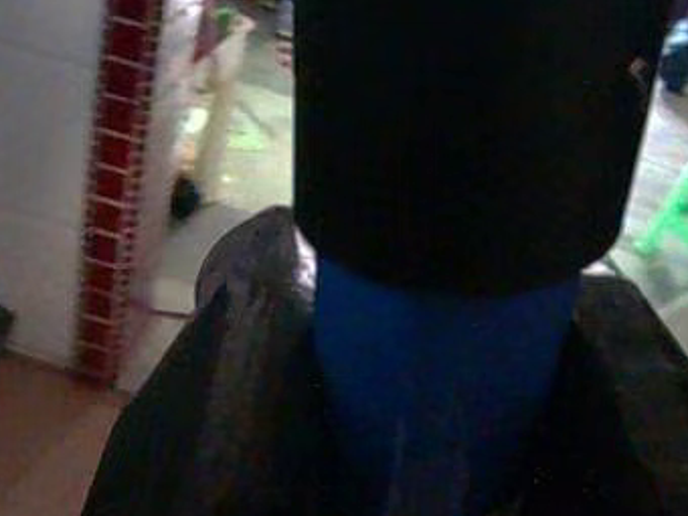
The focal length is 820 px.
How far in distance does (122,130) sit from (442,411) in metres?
1.028

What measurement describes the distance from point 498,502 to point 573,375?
1.4cm

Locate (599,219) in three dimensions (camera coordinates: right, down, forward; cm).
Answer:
(1.8, -0.3, 5.9)

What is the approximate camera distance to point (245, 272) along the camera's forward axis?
0.075 metres

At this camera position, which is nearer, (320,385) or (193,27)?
(320,385)

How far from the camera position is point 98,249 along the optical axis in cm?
113.2

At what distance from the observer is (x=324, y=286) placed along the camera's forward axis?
6.5 cm

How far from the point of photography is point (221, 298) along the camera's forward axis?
7.2 cm

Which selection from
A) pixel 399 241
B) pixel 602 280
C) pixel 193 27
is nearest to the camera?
pixel 399 241

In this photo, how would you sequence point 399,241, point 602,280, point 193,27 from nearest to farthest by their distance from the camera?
point 399,241, point 602,280, point 193,27

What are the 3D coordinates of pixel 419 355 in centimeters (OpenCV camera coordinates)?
(0.6, 0.7, 6.3)

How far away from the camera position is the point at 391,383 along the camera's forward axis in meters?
0.065

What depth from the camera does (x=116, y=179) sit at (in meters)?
1.071

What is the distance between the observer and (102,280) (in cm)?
115.6

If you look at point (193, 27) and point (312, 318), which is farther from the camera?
point (193, 27)

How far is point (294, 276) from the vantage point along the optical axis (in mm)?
75

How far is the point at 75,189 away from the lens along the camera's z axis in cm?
110.4

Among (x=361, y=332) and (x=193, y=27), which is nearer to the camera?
(x=361, y=332)

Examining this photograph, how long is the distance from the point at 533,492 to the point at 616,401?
0.017m

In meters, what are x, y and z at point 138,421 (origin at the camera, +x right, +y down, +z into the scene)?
(-0.015, 0.012, 0.063)

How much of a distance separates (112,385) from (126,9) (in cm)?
57.2

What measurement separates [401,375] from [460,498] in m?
0.015
